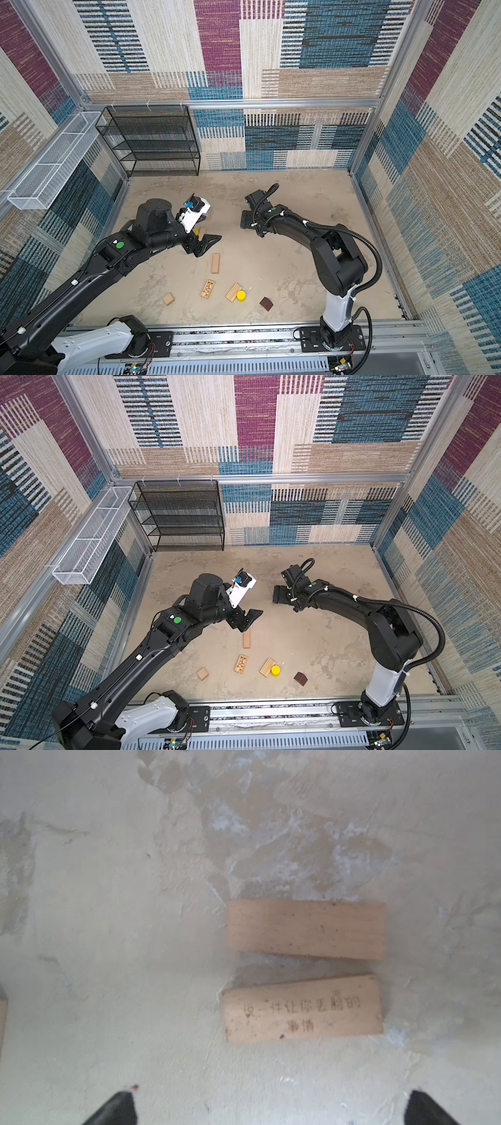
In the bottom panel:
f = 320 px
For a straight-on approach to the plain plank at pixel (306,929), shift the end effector 1.9 centimetres right and 2.2 centimetres up.
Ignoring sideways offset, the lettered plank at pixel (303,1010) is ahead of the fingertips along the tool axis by 5.5 centimetres.
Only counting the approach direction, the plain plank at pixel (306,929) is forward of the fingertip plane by 7.3 centimetres.
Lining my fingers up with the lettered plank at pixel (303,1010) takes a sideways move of 1.7 centimetres right.
